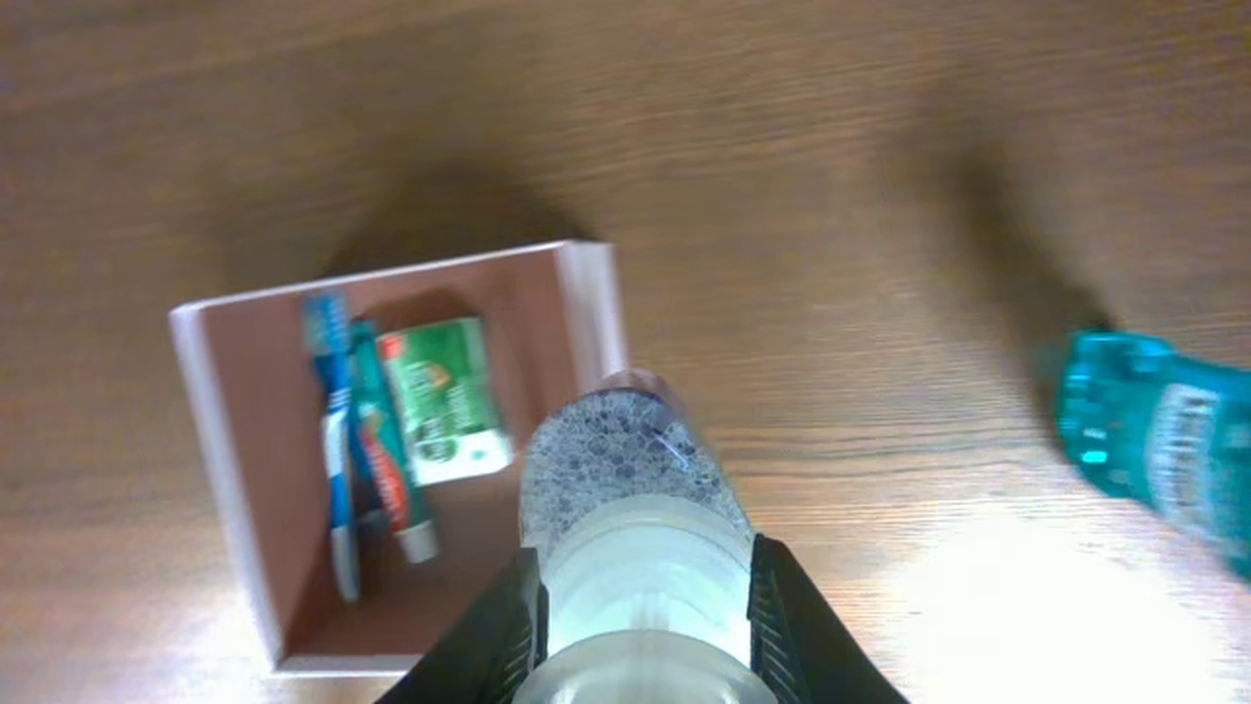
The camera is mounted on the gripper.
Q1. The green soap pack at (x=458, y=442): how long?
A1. Approximately 85 millimetres

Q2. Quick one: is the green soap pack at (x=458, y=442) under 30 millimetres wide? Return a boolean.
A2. False

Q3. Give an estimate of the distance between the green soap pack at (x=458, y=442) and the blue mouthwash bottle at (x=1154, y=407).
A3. Approximately 320 millimetres

